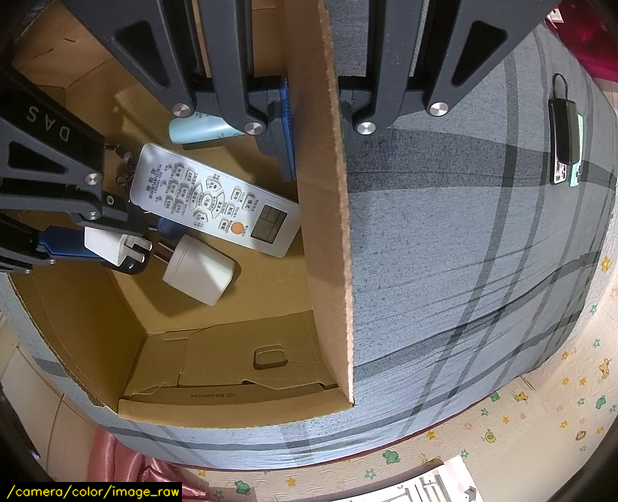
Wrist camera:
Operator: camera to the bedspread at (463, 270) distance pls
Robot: Approximately 10.5 inches.
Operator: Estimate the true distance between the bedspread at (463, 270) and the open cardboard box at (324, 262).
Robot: My estimate is 9.9 inches.
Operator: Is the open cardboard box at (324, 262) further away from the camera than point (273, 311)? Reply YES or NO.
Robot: NO
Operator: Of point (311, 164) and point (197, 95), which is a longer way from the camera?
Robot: Probably point (311, 164).
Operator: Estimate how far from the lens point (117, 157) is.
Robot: Estimated at 5.5 inches.
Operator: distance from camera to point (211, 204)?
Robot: Depth: 6.2 inches.
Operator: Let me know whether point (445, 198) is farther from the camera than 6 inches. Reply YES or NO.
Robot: YES
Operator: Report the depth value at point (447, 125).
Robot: Its depth is about 7.2 inches.
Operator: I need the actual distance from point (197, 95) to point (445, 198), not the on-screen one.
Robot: Just about 9.0 inches.
